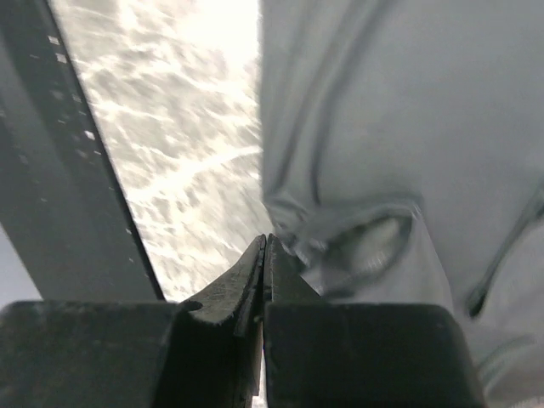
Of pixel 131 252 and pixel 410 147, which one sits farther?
pixel 131 252

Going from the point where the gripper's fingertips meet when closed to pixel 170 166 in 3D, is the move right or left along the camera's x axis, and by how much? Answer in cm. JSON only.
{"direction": "left", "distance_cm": 7.3}

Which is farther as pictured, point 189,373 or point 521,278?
point 521,278

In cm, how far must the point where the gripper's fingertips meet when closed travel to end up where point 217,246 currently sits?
12.2

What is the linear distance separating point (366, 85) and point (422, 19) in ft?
0.144

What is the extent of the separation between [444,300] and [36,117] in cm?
32.2

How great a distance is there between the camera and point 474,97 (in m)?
0.194

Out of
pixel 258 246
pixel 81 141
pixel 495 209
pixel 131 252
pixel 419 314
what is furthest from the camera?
pixel 131 252

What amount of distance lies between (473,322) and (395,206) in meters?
0.118

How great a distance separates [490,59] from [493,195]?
0.084m

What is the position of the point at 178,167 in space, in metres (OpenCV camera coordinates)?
(-0.073, -0.025, 0.242)

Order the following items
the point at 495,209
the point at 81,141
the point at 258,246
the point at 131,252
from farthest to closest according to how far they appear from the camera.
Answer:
the point at 131,252 > the point at 81,141 > the point at 495,209 > the point at 258,246

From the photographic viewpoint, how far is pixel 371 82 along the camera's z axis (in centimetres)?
19.9

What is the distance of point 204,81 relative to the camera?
0.216 m

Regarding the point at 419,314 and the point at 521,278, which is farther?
the point at 521,278

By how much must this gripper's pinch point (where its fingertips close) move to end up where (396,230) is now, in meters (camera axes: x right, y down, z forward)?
(0.081, 0.000, 0.065)

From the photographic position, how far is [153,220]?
0.263 meters

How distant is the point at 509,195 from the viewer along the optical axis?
0.212 metres

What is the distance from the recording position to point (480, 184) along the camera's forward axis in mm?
212

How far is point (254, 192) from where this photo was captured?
0.240 meters

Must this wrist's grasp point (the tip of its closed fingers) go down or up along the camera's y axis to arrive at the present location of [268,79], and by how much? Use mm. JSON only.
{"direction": "up", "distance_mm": 94}

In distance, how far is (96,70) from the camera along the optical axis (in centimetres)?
22.4

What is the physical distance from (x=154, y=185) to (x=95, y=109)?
6.6 centimetres

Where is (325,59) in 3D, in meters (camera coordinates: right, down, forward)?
(0.027, -0.084, 0.196)

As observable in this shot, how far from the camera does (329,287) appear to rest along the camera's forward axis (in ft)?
0.753

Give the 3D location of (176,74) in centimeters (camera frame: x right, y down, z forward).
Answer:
(-6.7, -8.3, 21.7)

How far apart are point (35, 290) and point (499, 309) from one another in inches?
15.36
